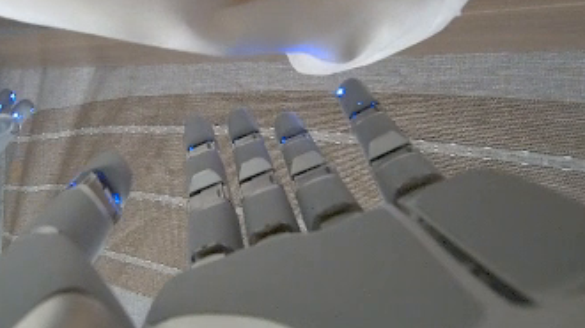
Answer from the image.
Estimate the camera's range to point (139, 302). Measure in millimetres. Just the number.
Answer: 665
How far does the camera sit from point (385, 36) (millimetres)? Just the number.
Answer: 216
Point (291, 82) vs point (167, 213), which is nearer the lens?
Answer: point (291, 82)
